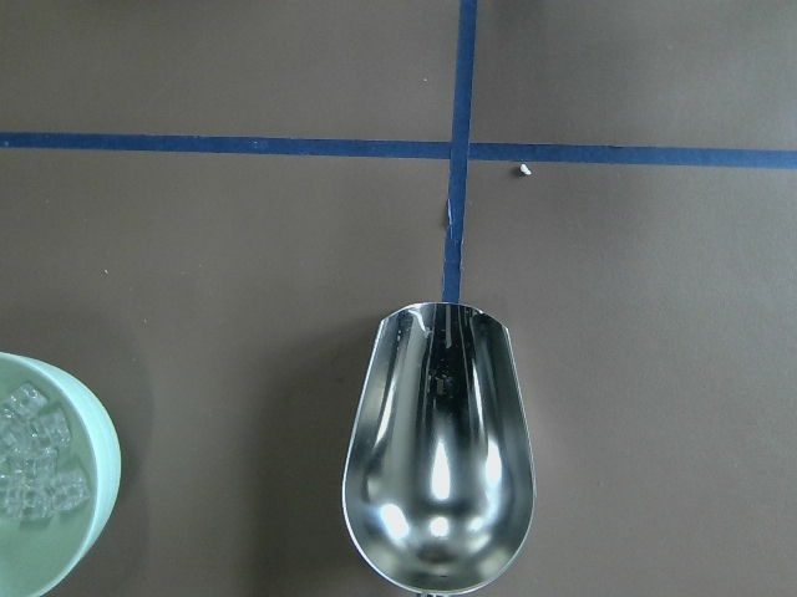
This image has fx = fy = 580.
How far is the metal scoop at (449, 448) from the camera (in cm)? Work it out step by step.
Physical span ≈ 9.4 cm
Opposite edges: (349, 448), (529, 448)
Span in the image = 529 − 349 = 180 px
Depth = focal length × physical span / span in the image = 580 × 9.4 / 180 = 30.3 cm
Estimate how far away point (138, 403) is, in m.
0.35
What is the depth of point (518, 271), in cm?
33.1
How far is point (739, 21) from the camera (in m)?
0.32
